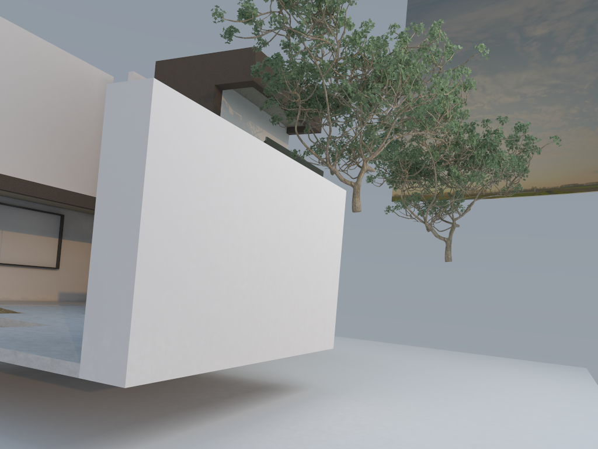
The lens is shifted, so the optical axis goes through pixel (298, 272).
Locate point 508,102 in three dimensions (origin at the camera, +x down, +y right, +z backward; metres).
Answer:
(-6.45, 7.94, -19.51)

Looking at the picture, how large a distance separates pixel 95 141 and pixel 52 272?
11.4 feet

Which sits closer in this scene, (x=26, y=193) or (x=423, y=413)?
(x=423, y=413)

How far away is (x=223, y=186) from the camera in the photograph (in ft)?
15.9

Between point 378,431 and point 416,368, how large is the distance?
18.0 ft

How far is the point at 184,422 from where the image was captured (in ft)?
17.6

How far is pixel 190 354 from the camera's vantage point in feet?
15.0

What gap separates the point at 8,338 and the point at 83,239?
8.16 metres

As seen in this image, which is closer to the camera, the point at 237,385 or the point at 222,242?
the point at 222,242

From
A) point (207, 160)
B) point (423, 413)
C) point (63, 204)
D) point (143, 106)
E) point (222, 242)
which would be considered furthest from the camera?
point (63, 204)

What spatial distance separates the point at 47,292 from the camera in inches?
470

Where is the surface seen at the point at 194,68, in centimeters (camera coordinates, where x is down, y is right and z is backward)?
(-461, -236, -1159)

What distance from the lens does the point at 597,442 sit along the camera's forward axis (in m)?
5.98

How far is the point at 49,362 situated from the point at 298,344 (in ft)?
10.1

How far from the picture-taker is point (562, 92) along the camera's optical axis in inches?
716

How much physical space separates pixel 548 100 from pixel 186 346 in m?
18.5

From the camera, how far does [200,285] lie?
4621 mm

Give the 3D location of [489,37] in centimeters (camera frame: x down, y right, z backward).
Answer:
(-921, 746, -2018)

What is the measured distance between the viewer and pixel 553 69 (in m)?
18.5

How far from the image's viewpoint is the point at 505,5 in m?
19.9

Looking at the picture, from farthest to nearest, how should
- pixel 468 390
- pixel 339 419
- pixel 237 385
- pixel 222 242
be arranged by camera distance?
pixel 468 390 → pixel 237 385 → pixel 339 419 → pixel 222 242

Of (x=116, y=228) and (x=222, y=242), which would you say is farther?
(x=222, y=242)

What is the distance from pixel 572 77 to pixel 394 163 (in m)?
7.73
